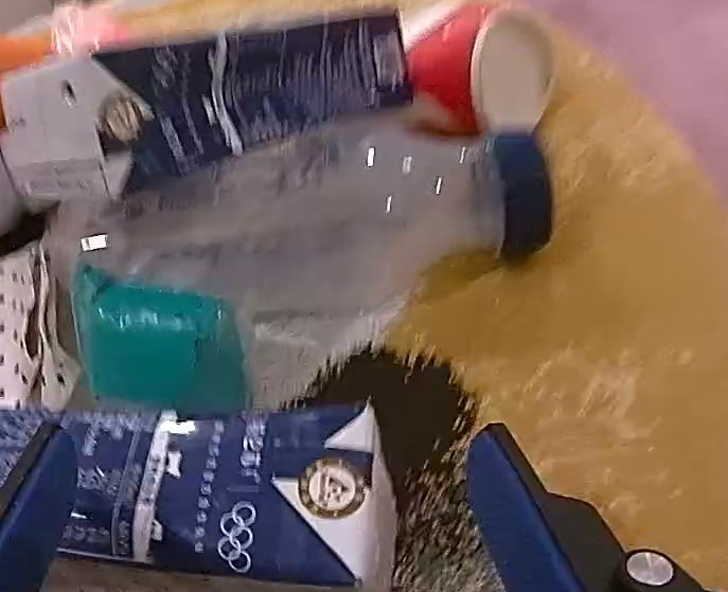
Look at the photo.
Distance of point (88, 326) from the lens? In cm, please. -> about 17 cm
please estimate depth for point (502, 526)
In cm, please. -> about 10 cm
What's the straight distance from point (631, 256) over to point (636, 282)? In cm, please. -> about 1 cm
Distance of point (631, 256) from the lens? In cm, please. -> about 21 cm
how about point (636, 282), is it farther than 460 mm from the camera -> no
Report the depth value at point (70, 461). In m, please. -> about 0.10 m
